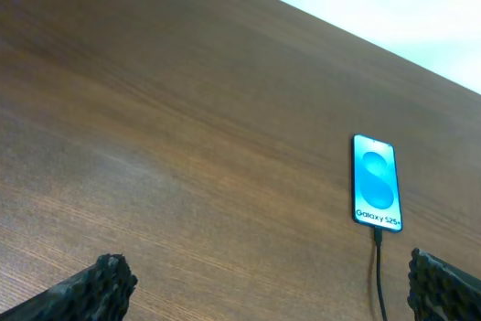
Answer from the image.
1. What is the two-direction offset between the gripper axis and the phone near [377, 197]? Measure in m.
0.152 metres right; 0.162 metres down
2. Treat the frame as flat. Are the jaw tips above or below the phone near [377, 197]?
below
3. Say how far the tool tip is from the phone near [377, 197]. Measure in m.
approx 0.373 metres
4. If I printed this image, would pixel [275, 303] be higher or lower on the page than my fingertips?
lower
